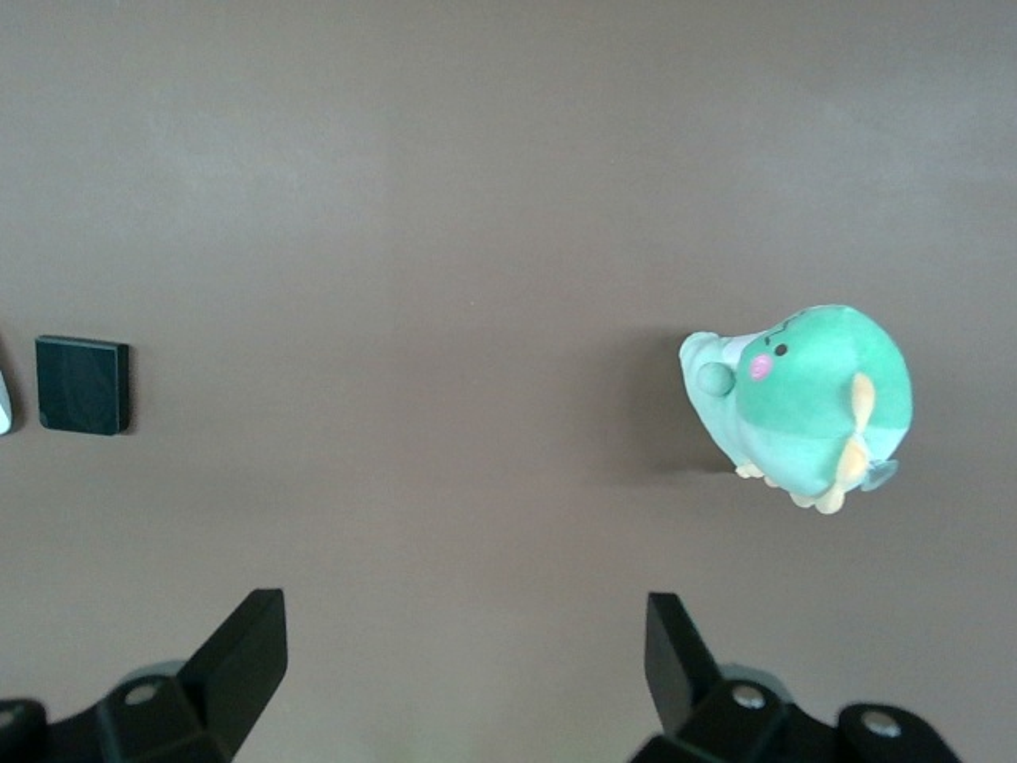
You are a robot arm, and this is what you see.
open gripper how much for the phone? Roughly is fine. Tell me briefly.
77 millimetres, roughly.
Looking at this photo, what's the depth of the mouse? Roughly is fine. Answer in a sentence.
That's 549 millimetres.
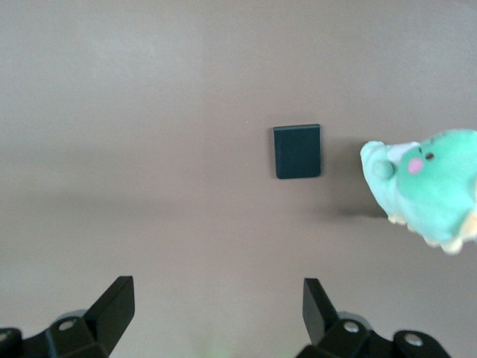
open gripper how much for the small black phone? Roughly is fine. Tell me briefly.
75 millimetres, roughly.
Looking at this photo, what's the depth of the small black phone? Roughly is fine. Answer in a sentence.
That's 458 millimetres.
